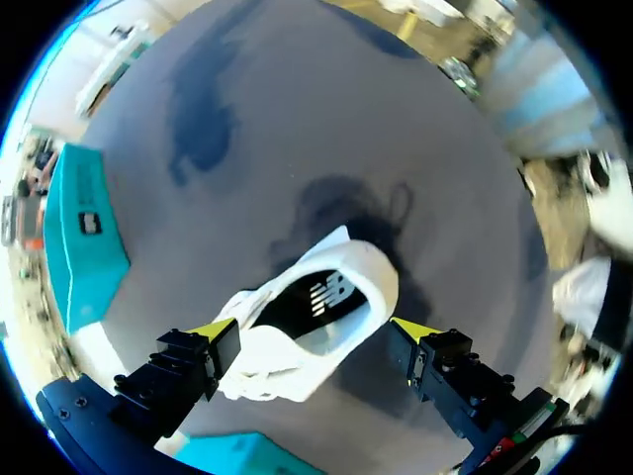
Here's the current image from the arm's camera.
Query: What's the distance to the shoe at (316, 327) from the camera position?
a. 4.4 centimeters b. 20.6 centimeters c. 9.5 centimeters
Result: b. 20.6 centimeters
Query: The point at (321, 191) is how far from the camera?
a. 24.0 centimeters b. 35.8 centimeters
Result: a. 24.0 centimeters
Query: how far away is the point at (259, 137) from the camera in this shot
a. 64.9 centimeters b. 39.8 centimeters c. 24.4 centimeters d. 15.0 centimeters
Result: c. 24.4 centimeters
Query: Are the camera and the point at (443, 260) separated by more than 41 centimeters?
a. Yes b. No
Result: b. No
